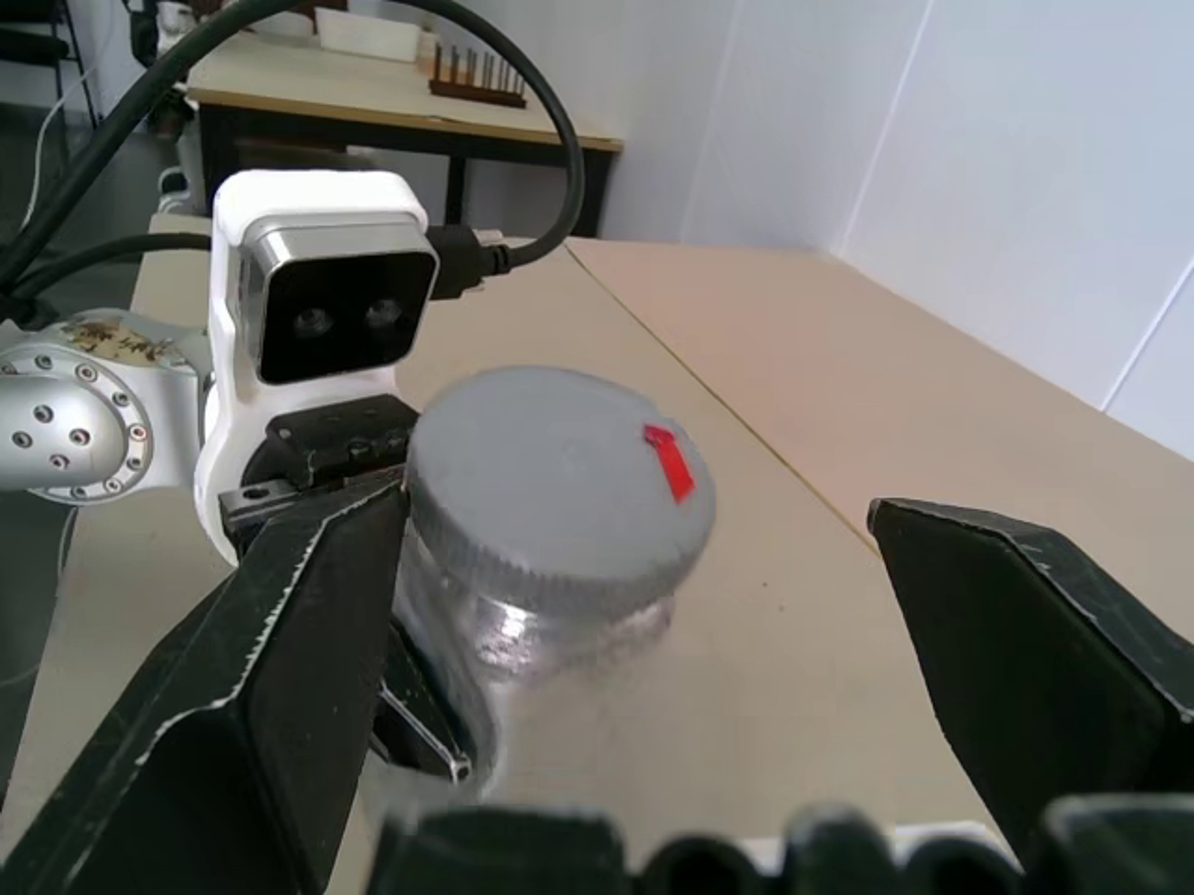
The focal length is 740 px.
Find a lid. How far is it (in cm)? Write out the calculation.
Position in the image: (553, 498)
Endpoints: (411, 444), (705, 542)
Apparent size = √((705 − 411)² + (542 − 444)²) = 310 px
True size ≈ 4.6 cm
Depth = focal length × true size / apparent size = 740 × 4.6 / 310 = 11.0 cm
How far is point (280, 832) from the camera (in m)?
0.062
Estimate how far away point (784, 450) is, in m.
0.500
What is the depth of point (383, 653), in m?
0.086
